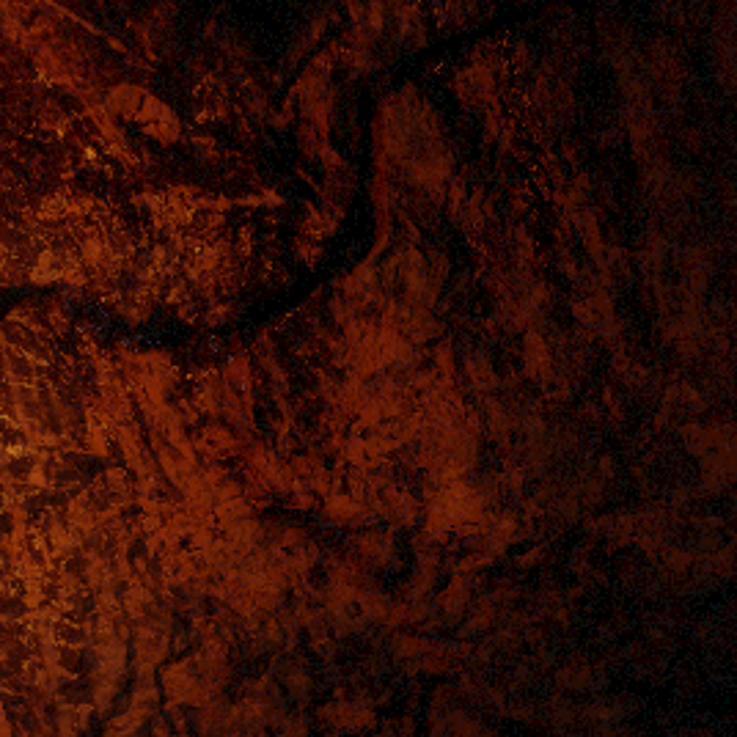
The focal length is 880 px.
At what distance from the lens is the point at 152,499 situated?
117 inches

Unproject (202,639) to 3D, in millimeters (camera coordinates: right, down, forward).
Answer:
(-549, 922, 2996)

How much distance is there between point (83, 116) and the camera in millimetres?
2747

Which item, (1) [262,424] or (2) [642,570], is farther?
(1) [262,424]

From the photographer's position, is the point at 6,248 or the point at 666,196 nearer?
the point at 666,196

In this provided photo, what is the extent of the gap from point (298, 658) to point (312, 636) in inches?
3.8

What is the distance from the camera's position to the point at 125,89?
265cm

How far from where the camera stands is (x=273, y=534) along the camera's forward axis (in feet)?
9.62

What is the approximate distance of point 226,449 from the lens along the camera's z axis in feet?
9.44

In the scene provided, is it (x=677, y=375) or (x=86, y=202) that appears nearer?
(x=677, y=375)

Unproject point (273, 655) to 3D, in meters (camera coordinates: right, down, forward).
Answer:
(-0.32, 0.98, 2.97)

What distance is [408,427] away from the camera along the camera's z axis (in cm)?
274

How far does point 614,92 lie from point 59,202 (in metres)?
1.65

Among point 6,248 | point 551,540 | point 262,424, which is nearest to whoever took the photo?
point 551,540

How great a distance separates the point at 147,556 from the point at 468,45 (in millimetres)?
1867

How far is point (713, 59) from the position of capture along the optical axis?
2.41 m

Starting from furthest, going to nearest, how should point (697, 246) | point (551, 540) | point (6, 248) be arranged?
1. point (6, 248)
2. point (551, 540)
3. point (697, 246)

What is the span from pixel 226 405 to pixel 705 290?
148 cm

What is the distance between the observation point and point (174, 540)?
2.99 m

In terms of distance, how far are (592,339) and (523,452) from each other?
396 millimetres

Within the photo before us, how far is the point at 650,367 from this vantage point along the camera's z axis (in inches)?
99.6

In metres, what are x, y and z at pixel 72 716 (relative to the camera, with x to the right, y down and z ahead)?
(-0.98, 1.19, 3.05)

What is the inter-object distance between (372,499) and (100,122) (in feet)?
4.24
